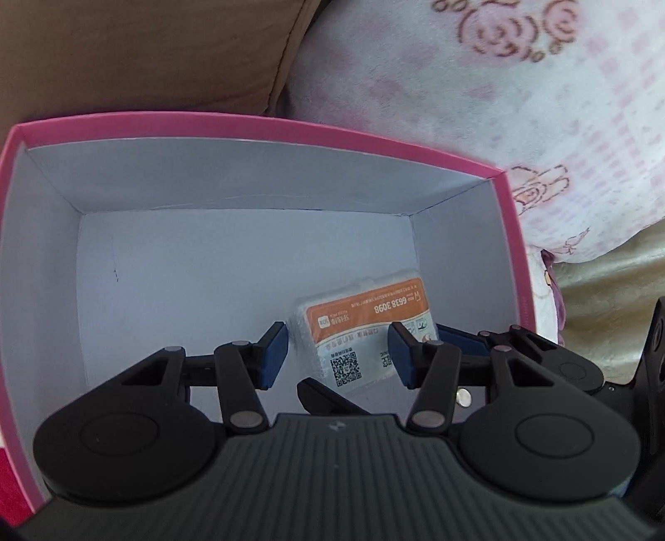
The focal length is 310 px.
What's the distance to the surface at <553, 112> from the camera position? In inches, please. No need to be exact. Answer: Looks like 6 inches.
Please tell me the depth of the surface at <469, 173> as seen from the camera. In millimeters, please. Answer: 190 millimeters from the camera.
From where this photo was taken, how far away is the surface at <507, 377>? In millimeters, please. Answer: Maybe 73 millimeters.
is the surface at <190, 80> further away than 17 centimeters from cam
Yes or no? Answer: No
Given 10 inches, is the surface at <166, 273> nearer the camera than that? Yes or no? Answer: Yes
